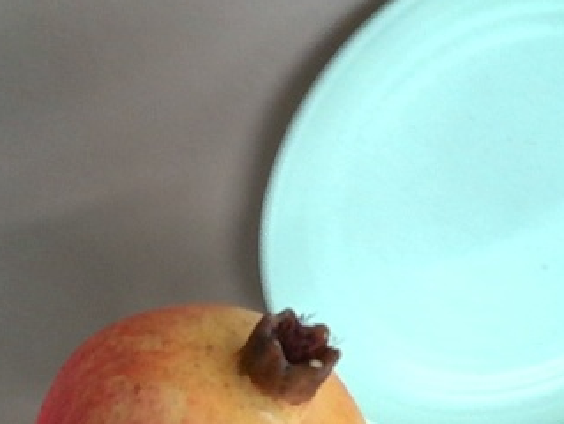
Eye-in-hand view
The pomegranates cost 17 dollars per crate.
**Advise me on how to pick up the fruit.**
Grip it gently but firmly around its rounded sides, and avoid pulling on the brittle crown.

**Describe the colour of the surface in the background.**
The background surface is a plain brownish grey.

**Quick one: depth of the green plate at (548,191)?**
29.2 centimeters.

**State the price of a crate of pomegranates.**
A crate of pomegranates costs 17 dollars.

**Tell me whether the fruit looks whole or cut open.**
The part of the fruit in view looks whole and uncut.

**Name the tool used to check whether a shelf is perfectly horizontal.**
A spirit level.

